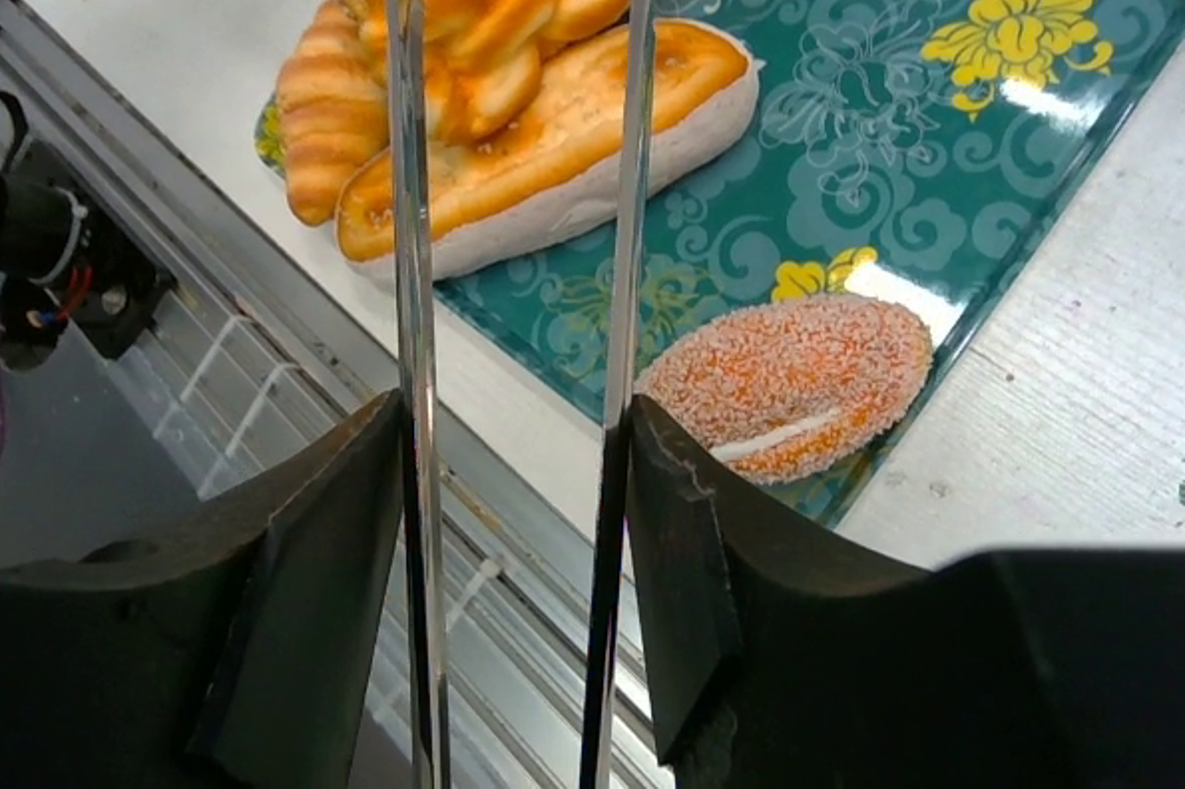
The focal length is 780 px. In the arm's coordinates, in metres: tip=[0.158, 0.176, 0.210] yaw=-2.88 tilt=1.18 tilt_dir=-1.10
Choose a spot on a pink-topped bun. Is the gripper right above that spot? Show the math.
Pink-topped bun: at (787, 379)
Where the gripper would land: (739, 468)
Gap right in the picture ≈ 0.030 m
Gap up in the picture ≈ 0.026 m
Picture right, in the arm's axes = (cos(yaw), sin(yaw)) = (cos(-2.88), sin(-2.88)) = (-0.966, -0.259)
Picture up, in the arm's axes = (-sin(yaw), cos(yaw)) = (0.259, -0.966)
Move = gap right × picture right + gap up × picture up = 0.030 × (-0.966, -0.259) + 0.026 × (0.259, -0.966) = (-0.022, -0.033) m
Target = tip + move = (0.158, 0.176) + (-0.022, -0.033) = (0.136, 0.143) m
Distance to move = √((-0.022)² + (-0.033)²) = 0.040 m
Lined up (within 0.02 m)? 0.040 ≥ 0.02, so no
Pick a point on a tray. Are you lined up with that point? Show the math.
Tray: at (869, 72)
Where the gripper would land: (739, 468)
Gap right in the picture ≈ 0.064 m
Gap up in the picture ≈ 0.159 m
Picture right, in the arm's axes = (cos(yaw), sin(yaw)) = (cos(-2.88), sin(-2.88)) = (-0.966, -0.259)
Picture up, in the arm's axes = (-sin(yaw), cos(yaw)) = (0.259, -0.966)
Move = gap right × picture right + gap up × picture up = 0.064 × (-0.966, -0.259) + 0.159 × (0.259, -0.966) = (-0.021, -0.170) m
Target = tip + move = (0.158, 0.176) + (-0.021, -0.170) = (0.137, 0.006) m
Distance to move = √((-0.021)² + (-0.170)²) = 0.171 m
Lined up (within 0.02 m)? 0.171 ≥ 0.02, so no
